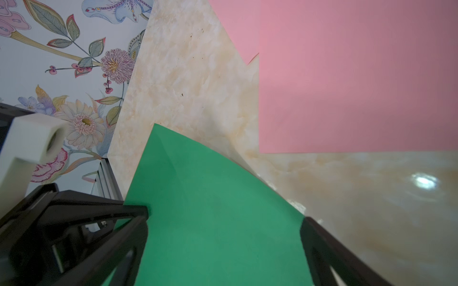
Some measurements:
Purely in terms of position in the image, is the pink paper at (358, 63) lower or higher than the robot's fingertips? higher
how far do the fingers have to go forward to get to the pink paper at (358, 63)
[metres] 0.063 metres
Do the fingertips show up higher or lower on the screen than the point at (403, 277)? higher
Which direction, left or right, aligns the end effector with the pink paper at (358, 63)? right
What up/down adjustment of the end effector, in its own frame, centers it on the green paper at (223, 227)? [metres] 0.060 metres down
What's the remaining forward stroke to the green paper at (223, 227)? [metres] 0.045 metres
